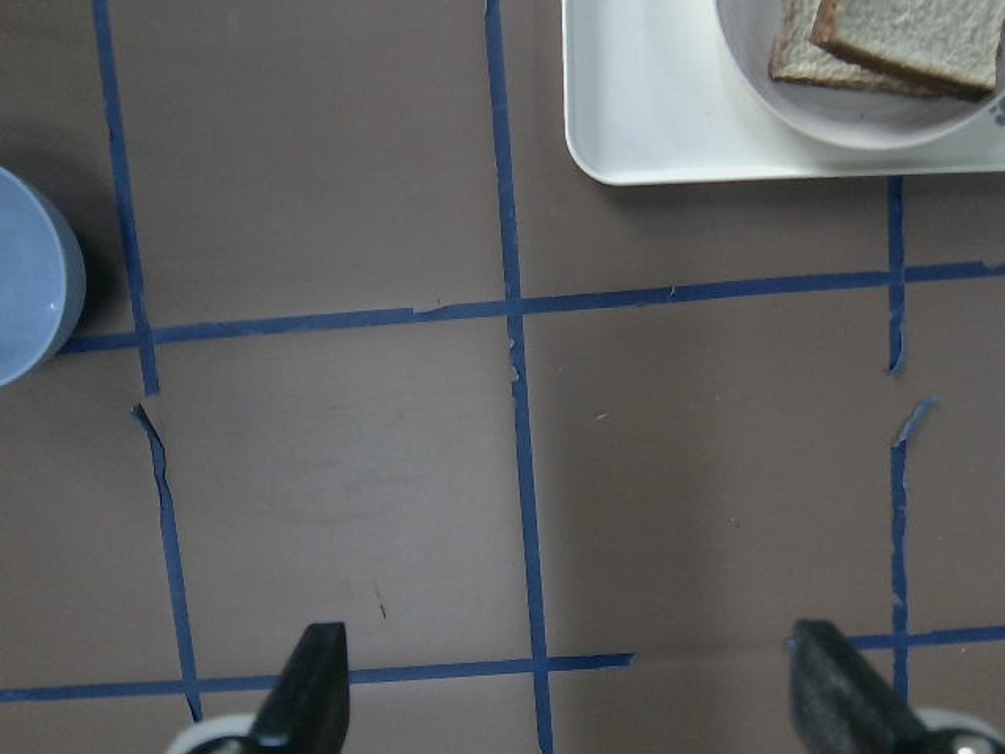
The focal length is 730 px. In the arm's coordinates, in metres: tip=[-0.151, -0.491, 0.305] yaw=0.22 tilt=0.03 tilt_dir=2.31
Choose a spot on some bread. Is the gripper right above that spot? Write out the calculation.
Bread: pixel (911, 30)
Spot straight below the gripper: (537, 425)
Offset right in the image ≈ 0.208 m
Offset up in the image ≈ 0.225 m
Image right, in the arm's axes = (cos(yaw), sin(yaw)) = (cos(0.22), sin(0.22)) = (0.976, 0.218)
Image up, in the arm's axes = (-sin(yaw), cos(yaw)) = (-0.218, 0.976)
Move = offset right * image right + offset up * image up = 0.208 * (0.976, 0.218) + 0.225 * (-0.218, 0.976) = (0.154, 0.265) m
Target = tip + move = (-0.151, -0.491) + (0.154, 0.265) = (0.003, -0.226) m
Length of the move = sqrt(0.154^2 + 0.265^2) = 0.306 m
Lined up (within 0.02 m)? 0.306 >= 0.02, so no
